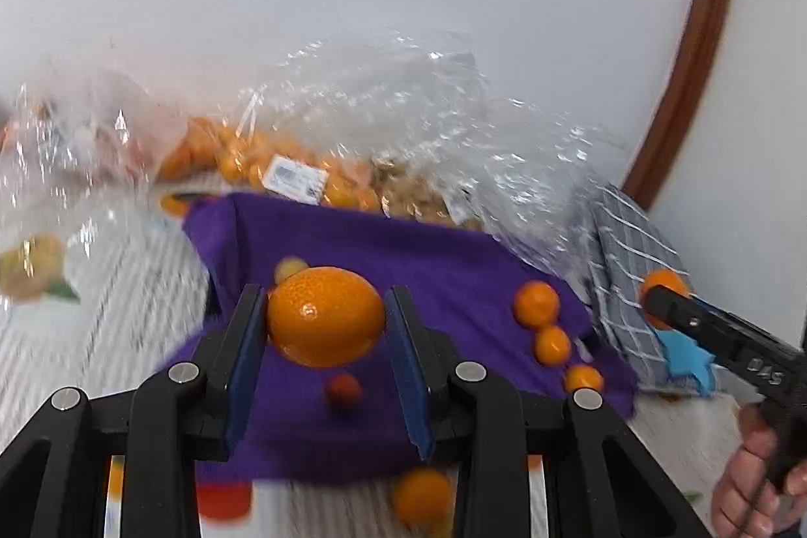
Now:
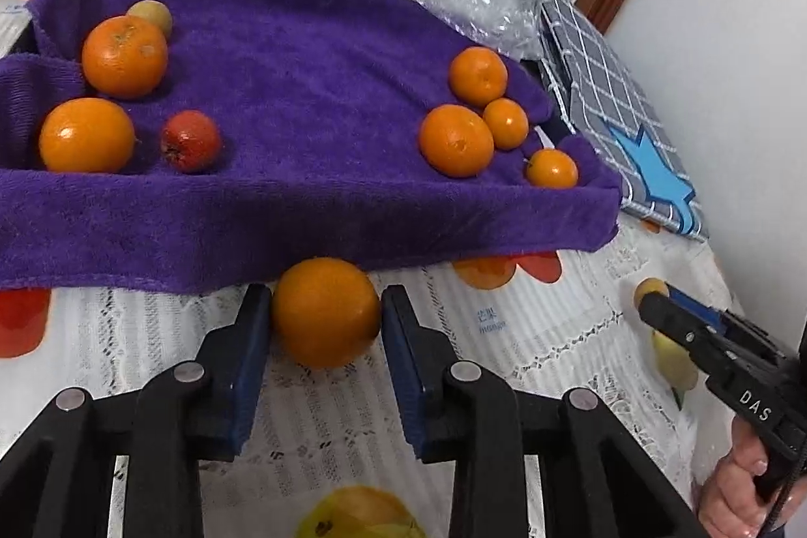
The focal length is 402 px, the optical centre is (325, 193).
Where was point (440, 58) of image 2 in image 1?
[507, 283]
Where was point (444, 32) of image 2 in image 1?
[512, 260]
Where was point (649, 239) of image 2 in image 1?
[665, 411]
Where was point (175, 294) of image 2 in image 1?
[332, 489]
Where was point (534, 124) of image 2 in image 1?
[576, 340]
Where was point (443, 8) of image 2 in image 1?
[512, 234]
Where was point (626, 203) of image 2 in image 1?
[645, 388]
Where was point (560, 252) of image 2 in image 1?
hidden
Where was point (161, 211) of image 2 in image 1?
[342, 453]
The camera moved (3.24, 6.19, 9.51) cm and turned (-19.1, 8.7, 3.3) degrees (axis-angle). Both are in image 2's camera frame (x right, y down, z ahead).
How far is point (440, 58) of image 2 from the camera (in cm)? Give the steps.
Match in image 1: (507, 283)
Lens distortion: too large to triangulate
Depth by eye ≈ 30.5 cm
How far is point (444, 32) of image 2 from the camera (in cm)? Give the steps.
Match in image 1: (512, 260)
Lens distortion: too large to triangulate
Depth by eye ≈ 30.0 cm
